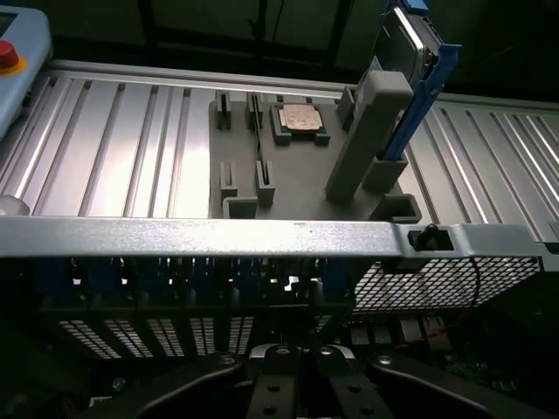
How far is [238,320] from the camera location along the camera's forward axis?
0.178 m

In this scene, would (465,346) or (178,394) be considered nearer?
(178,394)

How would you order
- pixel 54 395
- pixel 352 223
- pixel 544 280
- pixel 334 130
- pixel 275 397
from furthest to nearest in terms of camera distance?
pixel 334 130 → pixel 544 280 → pixel 54 395 → pixel 352 223 → pixel 275 397

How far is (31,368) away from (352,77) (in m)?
1.835

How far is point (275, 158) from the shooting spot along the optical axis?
0.391 m

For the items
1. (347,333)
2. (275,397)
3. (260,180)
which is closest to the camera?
(275,397)

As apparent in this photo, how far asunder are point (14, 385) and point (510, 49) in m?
2.145

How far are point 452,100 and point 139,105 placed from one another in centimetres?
44.9

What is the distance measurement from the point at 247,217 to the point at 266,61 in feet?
5.058

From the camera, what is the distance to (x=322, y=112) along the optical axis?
1.466 ft

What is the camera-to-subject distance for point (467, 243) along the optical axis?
14.8cm

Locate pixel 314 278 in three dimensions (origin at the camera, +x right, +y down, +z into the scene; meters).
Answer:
(0.018, 0.033, 0.173)

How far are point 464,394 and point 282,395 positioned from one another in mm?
44

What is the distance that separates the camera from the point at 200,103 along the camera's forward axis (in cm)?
43.7

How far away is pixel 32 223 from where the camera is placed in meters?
0.124

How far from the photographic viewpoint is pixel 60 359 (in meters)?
0.185

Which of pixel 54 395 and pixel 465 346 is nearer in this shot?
pixel 54 395

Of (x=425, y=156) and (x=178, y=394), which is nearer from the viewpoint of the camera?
(x=178, y=394)

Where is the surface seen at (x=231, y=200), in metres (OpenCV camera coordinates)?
(-0.041, -0.012, 0.302)

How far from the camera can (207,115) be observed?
1.396 ft

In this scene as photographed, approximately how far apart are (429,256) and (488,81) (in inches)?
83.20

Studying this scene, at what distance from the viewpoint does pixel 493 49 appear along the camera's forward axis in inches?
66.16

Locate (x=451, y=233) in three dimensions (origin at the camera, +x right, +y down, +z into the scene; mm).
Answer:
(76, 9, 151)
